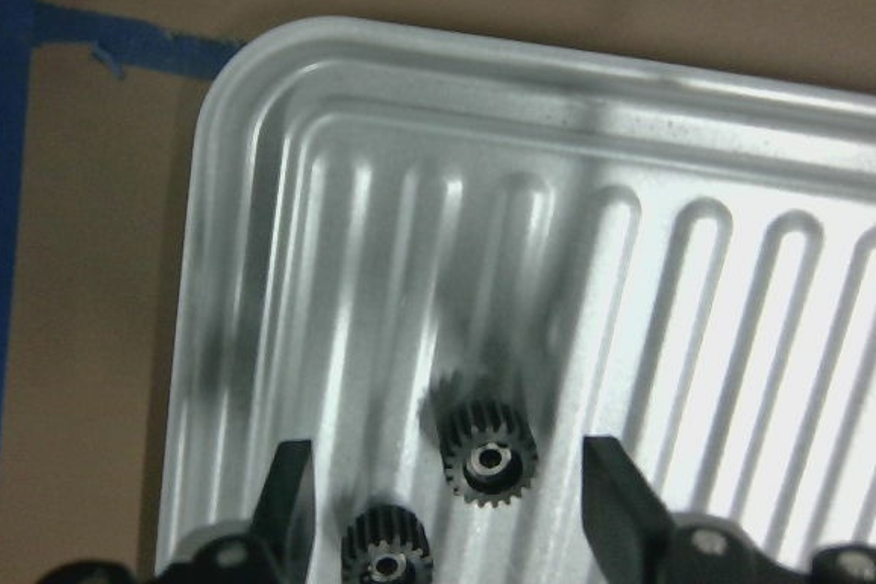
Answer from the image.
### I'm aiming for the ridged silver tray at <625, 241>: left or right from here?
Pretty sure it's right.

### From the jaws, how far left or right is the small dark bearing gear at <385, 549>?
My estimate is 1.4 centimetres to the left.

### How deep is the ridged silver tray relative to the fingertips, in the gripper's pointing direction?
0.5 centimetres along the approach axis.

